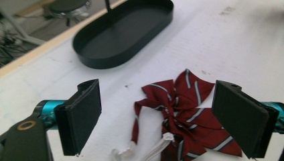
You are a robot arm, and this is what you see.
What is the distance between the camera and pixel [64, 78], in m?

Its depth is about 0.299 m.

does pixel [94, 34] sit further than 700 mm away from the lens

no

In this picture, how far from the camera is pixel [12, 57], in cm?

The depth is 134.2 cm.

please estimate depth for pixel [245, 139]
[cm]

Depth: 7.2 cm.

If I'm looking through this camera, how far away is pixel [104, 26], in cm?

It's 39.8 cm away.

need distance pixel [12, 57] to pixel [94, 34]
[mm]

I'd say 1452 mm.

